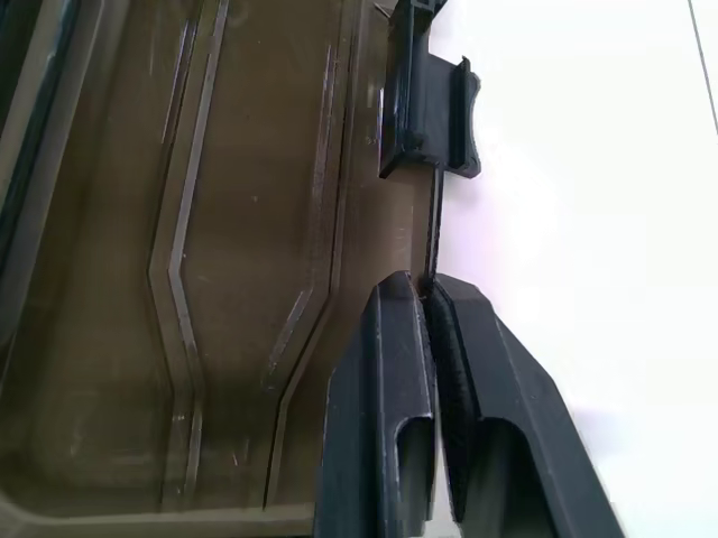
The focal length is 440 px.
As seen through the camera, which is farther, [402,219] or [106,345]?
[402,219]

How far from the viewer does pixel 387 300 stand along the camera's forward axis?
0.081 m

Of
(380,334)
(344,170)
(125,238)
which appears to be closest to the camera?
(380,334)

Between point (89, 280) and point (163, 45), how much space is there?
0.060m

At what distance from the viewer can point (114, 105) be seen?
0.320 ft

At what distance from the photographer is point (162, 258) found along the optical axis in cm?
9.4

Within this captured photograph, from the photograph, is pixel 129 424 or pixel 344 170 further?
pixel 344 170

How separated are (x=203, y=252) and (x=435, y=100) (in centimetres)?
6.9

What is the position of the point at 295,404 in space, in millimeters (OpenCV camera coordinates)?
(-13, 29, 95)

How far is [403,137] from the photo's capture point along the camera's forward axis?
10.4 cm

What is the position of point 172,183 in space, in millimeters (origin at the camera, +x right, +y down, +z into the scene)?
(-41, -19, 99)

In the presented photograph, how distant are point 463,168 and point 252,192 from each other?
0.056 m

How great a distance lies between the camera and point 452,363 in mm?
66

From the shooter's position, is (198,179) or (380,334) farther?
(198,179)

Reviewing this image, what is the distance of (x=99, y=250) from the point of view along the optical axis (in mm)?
89

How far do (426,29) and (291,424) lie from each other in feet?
0.350

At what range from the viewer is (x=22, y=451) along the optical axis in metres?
0.079

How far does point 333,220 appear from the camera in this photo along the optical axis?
111 millimetres

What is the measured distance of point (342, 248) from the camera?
0.109 meters

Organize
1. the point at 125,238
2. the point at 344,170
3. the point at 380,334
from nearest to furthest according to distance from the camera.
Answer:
the point at 380,334 → the point at 125,238 → the point at 344,170

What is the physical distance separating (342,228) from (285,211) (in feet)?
0.048

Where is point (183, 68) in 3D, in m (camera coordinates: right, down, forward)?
(-0.042, -0.049, 0.107)

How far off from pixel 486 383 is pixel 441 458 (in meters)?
0.023
